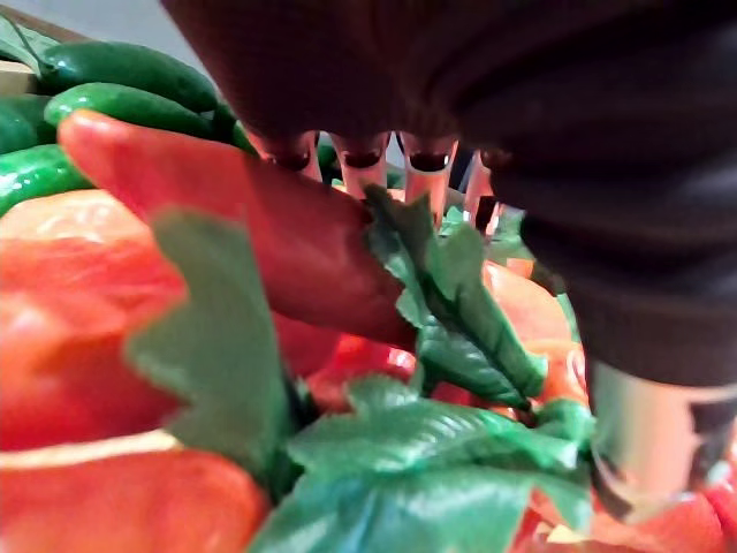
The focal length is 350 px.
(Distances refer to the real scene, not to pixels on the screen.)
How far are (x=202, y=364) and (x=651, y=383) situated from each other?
102mm

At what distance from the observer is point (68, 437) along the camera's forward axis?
0.330 feet

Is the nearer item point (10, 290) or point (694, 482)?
point (694, 482)

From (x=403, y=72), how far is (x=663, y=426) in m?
0.083

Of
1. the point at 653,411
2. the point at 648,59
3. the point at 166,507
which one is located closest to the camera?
the point at 648,59

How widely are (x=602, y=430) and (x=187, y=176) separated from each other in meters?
0.121

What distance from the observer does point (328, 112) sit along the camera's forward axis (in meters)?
0.081

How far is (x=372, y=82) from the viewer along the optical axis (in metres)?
0.072

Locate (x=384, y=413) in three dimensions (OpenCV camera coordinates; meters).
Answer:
(0.002, 0.033, 0.092)

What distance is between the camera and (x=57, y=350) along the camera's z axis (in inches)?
4.21

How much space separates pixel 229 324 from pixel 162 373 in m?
0.022

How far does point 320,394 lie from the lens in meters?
0.106

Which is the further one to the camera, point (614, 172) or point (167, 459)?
point (167, 459)

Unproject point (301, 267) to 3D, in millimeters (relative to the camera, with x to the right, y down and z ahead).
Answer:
(-23, -6, 104)

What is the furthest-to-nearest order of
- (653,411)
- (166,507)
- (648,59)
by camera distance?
(166,507)
(653,411)
(648,59)

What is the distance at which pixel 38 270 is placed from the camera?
0.122 metres

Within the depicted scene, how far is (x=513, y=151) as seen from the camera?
2.30 inches

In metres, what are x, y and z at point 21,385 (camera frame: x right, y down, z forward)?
(-0.104, 0.028, 0.100)

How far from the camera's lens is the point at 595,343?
0.225ft

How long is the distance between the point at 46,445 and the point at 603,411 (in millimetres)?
146

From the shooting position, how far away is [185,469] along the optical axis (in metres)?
0.088

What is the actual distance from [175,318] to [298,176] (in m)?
0.053

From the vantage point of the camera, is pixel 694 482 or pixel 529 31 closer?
pixel 529 31
